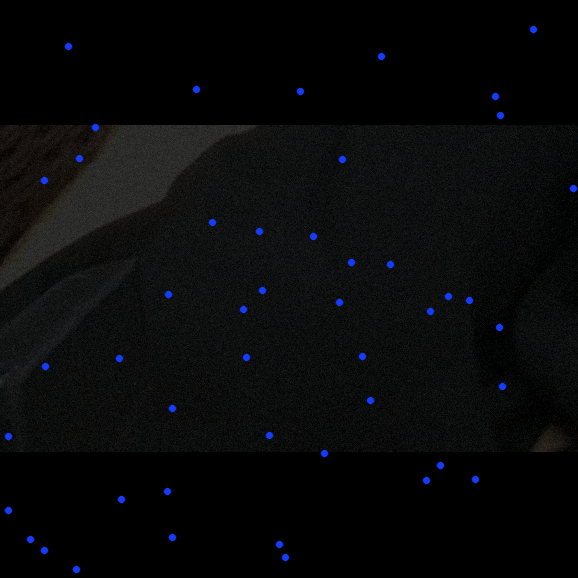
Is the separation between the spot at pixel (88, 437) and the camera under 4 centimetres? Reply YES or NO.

NO.

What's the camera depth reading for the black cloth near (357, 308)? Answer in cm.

13.7 centimetres.

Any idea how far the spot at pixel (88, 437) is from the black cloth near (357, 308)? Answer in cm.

7.4 centimetres.

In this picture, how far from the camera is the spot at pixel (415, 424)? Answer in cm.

13.1 centimetres.

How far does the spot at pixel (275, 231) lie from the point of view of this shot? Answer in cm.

15.1 centimetres.

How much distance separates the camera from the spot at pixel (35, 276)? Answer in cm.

20.5 centimetres.

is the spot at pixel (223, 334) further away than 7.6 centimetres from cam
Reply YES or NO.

YES.

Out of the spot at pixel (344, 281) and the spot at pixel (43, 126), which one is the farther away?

The spot at pixel (43, 126).

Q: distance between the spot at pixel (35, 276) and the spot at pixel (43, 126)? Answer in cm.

6.6 centimetres.

